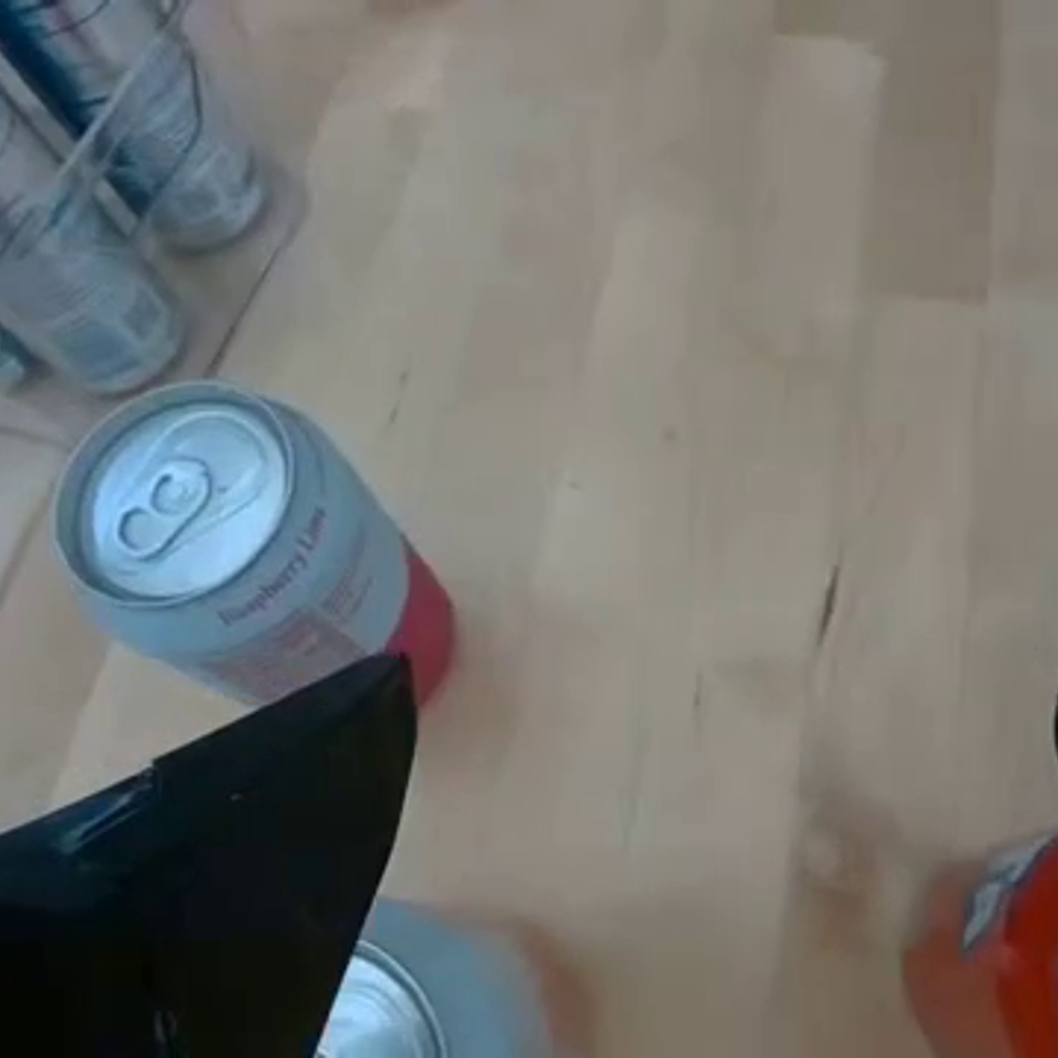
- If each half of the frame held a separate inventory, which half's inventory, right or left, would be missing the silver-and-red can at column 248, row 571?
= right
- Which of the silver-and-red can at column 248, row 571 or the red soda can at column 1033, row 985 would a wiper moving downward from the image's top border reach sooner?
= the silver-and-red can
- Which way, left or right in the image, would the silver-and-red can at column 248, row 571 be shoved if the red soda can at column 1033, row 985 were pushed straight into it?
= left
